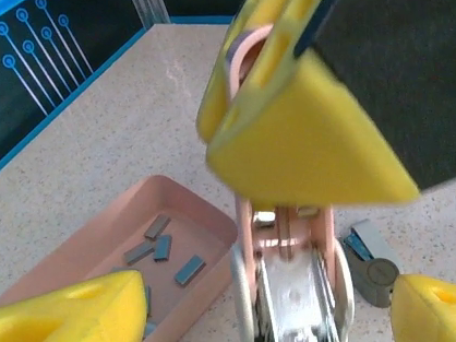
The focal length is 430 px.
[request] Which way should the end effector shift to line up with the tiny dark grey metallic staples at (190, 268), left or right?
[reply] left
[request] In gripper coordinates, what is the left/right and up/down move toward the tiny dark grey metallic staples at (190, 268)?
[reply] left by 0.066m; down by 0.192m
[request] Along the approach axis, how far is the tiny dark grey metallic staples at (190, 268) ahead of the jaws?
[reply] roughly 0.208m
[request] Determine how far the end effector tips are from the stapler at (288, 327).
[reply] roughly 0.010m
